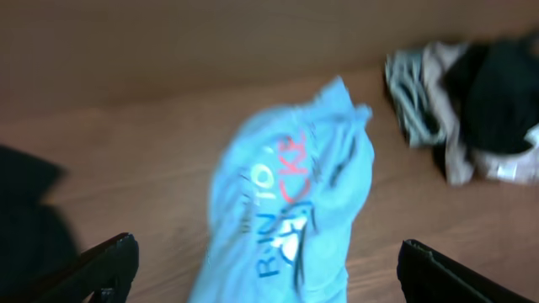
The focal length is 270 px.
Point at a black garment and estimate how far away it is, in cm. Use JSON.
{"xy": [493, 76], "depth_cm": 43.4}
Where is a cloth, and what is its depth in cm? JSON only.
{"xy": [290, 183], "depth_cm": 47.2}
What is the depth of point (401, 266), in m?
0.095
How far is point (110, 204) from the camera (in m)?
0.442
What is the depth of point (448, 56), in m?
0.531
